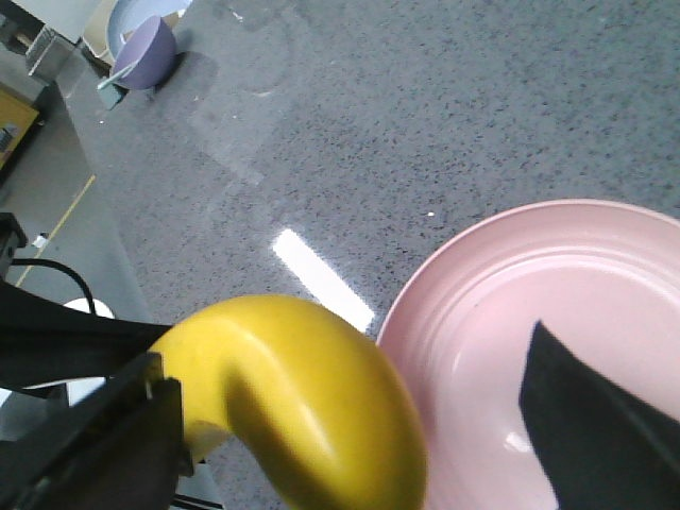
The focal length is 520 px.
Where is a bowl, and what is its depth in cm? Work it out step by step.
Pixel: (152, 45)
Edge pixels: (123, 85), (170, 30)
Apparent span = sqrt((170 - 123)^2 + (85 - 30)^2) = 72 px
Physical span ≈ 11.6 cm
Depth = focal length * physical span / apparent span = 520 * 11.6 / 72 = 83.8 cm
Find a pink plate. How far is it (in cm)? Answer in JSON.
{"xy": [589, 268], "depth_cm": 27.1}
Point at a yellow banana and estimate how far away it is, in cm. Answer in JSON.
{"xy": [272, 371], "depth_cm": 11.4}
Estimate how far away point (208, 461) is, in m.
0.394
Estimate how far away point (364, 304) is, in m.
0.367
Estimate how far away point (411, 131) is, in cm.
41.8
